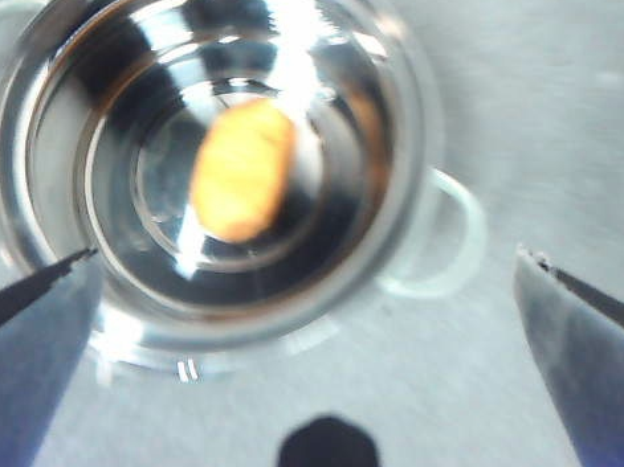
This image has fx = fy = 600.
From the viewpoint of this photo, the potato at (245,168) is 339 mm away.
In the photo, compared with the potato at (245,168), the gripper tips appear lower.
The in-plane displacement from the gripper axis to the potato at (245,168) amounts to 42 mm left and 61 mm down.
